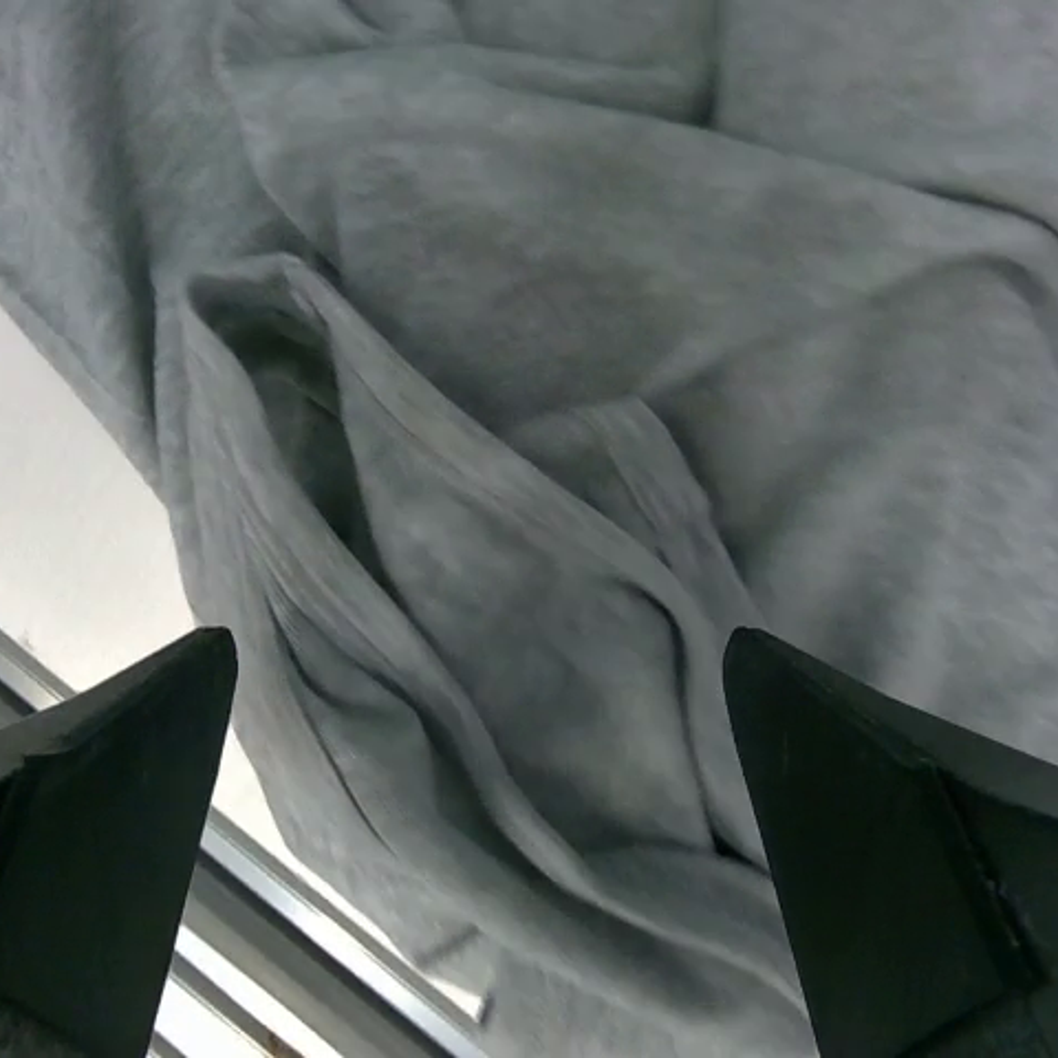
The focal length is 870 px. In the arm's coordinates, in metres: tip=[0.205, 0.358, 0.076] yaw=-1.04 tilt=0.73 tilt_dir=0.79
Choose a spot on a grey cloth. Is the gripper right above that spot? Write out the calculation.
Grey cloth: at (534, 342)
Where the gripper would land: (500, 622)
Error right in the image: about 0.002 m
Error up in the image: about 0.055 m
Image right, in the arm's axes = (cos(yaw), sin(yaw)) = (cos(-1.04), sin(-1.04)) = (0.506, -0.862)
Image up, in the arm's axes = (-sin(yaw), cos(yaw)) = (0.862, 0.506)
Move = error right * image right + error up * image up = 0.002 * (0.506, -0.862) + 0.055 * (0.862, 0.506) = (0.048, 0.026) m
Target = tip + move = (0.205, 0.358) + (0.048, 0.026) = (0.253, 0.384) m
Distance to move = sqrt(0.048^2 + 0.026^2) = 0.055 m
Lined up (within 0.02 m)? 0.055 >= 0.02, so no
